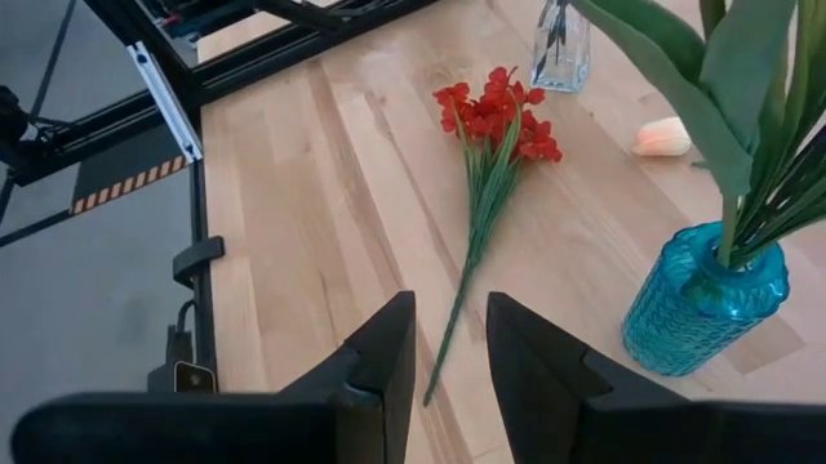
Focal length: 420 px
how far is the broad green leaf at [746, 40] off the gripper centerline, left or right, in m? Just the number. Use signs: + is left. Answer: -0.067
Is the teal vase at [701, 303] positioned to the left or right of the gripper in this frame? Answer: right
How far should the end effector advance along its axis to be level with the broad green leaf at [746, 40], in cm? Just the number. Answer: 1.1
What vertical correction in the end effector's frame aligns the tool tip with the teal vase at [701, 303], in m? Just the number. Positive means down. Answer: 0.044
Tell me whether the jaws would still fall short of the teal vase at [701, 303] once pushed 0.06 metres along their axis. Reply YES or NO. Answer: YES.
